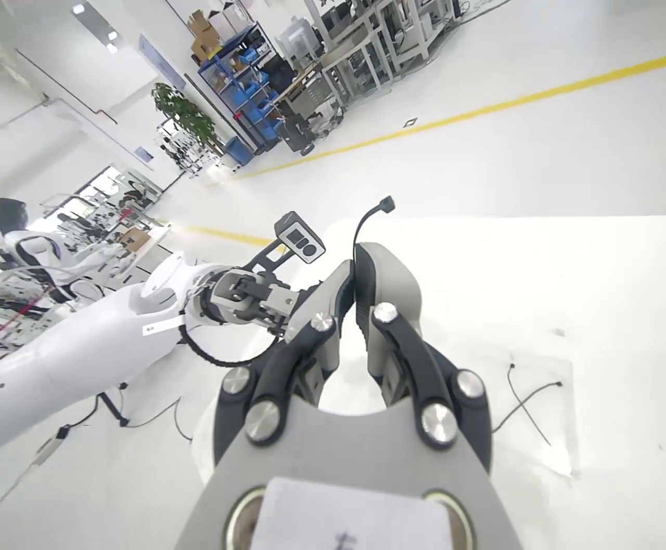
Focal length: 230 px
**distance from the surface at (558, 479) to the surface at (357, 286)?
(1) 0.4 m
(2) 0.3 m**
(2)

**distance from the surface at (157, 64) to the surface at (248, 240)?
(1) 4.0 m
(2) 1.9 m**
(1)

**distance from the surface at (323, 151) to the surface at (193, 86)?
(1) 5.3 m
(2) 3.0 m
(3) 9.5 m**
(2)

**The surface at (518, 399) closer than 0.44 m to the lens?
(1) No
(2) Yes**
(2)

